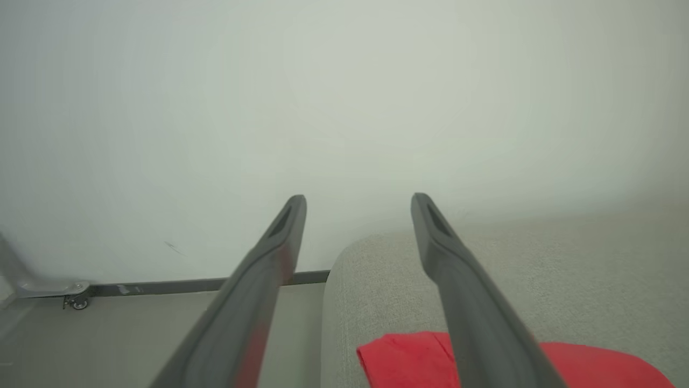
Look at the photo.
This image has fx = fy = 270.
At what distance from the camera does the point at x=303, y=49 appear? (Unit: centimetres) Answer in a sentence.
Measured from the camera, the point at x=303, y=49 is 52.3 centimetres away.
What's the front-to-back distance from the point at x=149, y=103 to the point at x=108, y=293, relative to the camera? (Unit: centimetres) Answer in a sentence.
Subtracting the depth of the point at x=149, y=103 from that of the point at x=108, y=293 gives 26.3 centimetres.
Give me the direct distance from the point at x=308, y=371 to the point at x=451, y=149. (Unit: centimetres) Answer in a sentence.
A straight line from the point at x=308, y=371 to the point at x=451, y=149 would be 63.8 centimetres long.
How far away does the point at x=605, y=68 sit from the point where this was shot? (Unit: centimetres) Answer in a sentence.
The estimated depth of the point at x=605, y=68 from the camera is 55.4 centimetres.
For this image, determine the depth of the point at x=208, y=163. (Unit: centimetres) Answer in a sentence.
The range from the camera to the point at x=208, y=163 is 64.2 centimetres.
What's the camera's distance to the point at x=451, y=149? (Unit: centimetres) Answer in a sentence.
From the viewpoint of this photo, the point at x=451, y=149 is 64.2 centimetres away.
the depth at the point at x=308, y=371? (Unit: centimetres) Answer in a sentence.
The depth of the point at x=308, y=371 is 63.9 centimetres.
